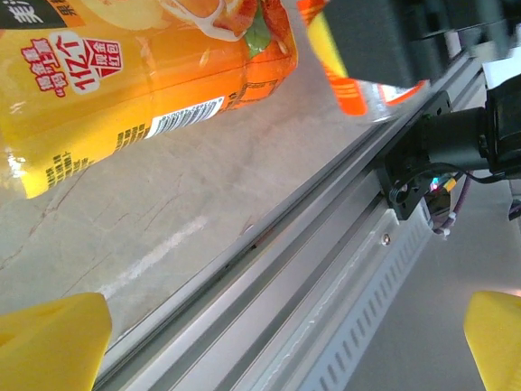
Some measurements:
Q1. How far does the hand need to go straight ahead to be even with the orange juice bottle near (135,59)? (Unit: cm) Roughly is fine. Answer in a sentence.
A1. I'd say 5 centimeters.

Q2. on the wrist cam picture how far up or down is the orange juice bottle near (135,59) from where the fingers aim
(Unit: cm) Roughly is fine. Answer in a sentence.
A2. The orange juice bottle near (135,59) is 6 centimeters up.

